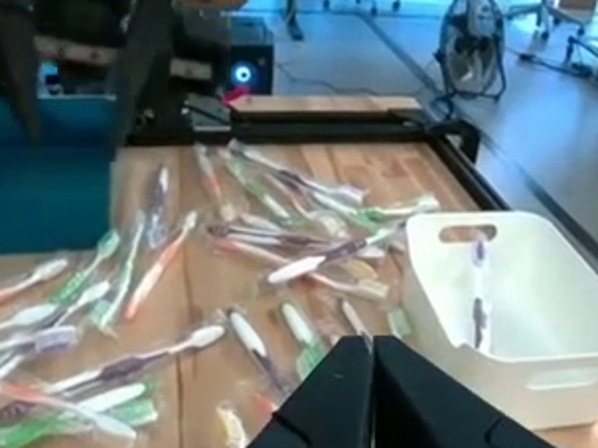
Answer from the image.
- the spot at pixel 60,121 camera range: 81 centimetres
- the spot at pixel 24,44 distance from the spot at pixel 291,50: 368 centimetres
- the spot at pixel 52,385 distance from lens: 47 centimetres
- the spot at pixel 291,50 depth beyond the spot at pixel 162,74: 352 centimetres
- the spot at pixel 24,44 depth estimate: 38 centimetres
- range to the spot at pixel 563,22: 448 centimetres
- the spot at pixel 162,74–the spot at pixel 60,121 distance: 44 centimetres
